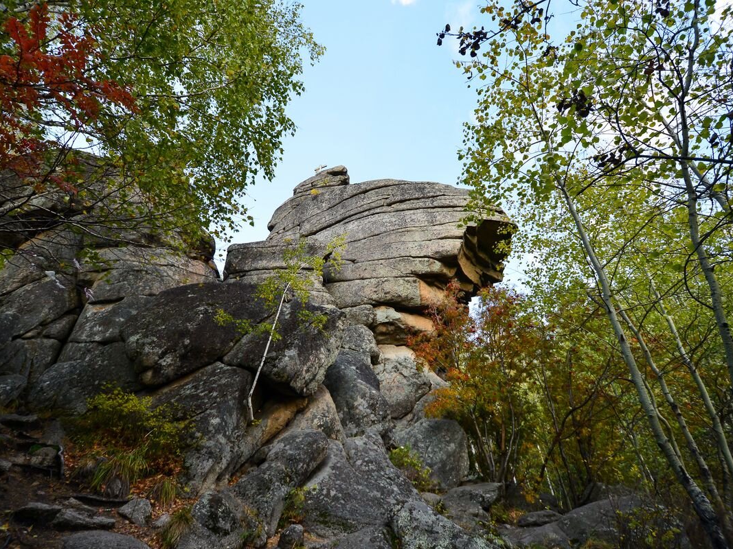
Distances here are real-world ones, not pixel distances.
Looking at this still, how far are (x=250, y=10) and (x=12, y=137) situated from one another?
5666 millimetres

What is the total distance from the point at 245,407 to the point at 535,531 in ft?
24.4

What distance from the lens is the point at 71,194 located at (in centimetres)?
590

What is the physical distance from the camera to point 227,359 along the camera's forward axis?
1063 cm

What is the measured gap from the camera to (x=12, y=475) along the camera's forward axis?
6446 mm

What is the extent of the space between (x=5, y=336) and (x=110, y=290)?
4.99 meters

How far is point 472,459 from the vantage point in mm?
14345

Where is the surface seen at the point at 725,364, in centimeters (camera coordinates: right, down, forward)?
(982, 248, 1035)

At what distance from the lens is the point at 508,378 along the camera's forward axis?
40.7 ft

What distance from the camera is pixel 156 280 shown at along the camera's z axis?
15457 millimetres

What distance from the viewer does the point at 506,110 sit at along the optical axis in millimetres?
9170

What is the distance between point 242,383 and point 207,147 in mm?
6245

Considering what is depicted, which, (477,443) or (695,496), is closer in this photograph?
(695,496)

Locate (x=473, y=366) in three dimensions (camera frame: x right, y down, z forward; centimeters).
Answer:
(371, 319, 1283)

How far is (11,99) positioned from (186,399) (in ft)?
23.6

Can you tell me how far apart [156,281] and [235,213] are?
351 inches

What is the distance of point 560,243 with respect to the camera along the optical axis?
13.3m

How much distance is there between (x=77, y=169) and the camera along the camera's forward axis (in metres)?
6.62

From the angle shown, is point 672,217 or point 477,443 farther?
point 477,443

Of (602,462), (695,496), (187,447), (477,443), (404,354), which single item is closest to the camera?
(695,496)

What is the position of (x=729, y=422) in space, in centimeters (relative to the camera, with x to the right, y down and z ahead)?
(1015, 415, 1058)

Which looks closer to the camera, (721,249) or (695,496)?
(695,496)

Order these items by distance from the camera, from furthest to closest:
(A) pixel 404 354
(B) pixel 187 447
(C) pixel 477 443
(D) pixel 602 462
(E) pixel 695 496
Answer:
(A) pixel 404 354 → (C) pixel 477 443 → (D) pixel 602 462 → (B) pixel 187 447 → (E) pixel 695 496
